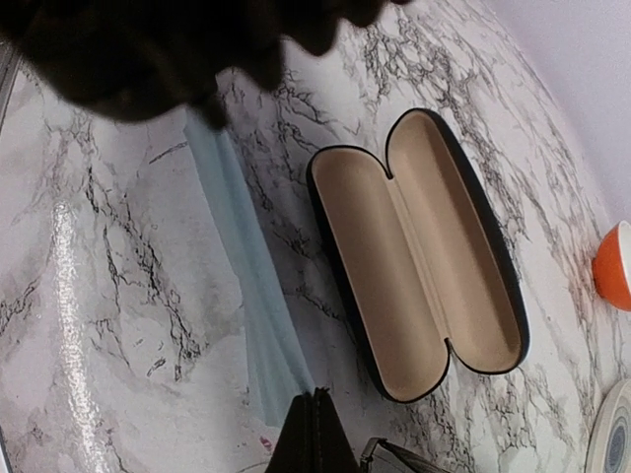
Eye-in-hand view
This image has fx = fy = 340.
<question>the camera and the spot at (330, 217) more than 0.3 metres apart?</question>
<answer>Nope.</answer>
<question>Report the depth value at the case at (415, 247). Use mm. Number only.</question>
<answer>206</answer>
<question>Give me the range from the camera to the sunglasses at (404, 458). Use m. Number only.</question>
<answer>0.151</answer>
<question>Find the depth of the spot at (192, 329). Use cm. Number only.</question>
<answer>16.4</answer>
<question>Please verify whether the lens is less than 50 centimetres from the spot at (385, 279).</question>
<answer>Yep.</answer>
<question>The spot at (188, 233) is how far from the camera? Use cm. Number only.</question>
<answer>18.0</answer>
